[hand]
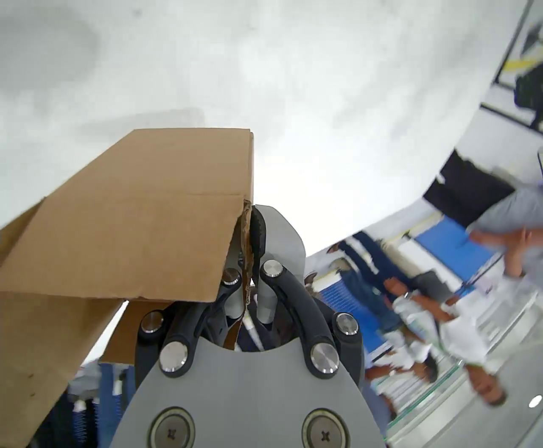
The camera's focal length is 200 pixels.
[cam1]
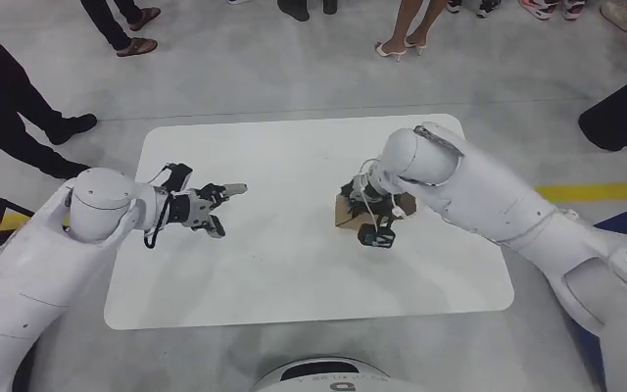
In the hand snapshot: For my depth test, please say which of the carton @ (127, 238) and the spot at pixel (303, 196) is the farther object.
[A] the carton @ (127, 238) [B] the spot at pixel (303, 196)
B
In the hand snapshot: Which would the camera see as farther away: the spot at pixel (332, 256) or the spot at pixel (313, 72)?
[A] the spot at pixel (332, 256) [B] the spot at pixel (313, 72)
A
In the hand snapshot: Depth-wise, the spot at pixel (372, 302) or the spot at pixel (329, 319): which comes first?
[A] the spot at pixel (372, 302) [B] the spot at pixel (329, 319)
B
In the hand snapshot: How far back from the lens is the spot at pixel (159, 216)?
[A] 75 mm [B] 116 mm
A
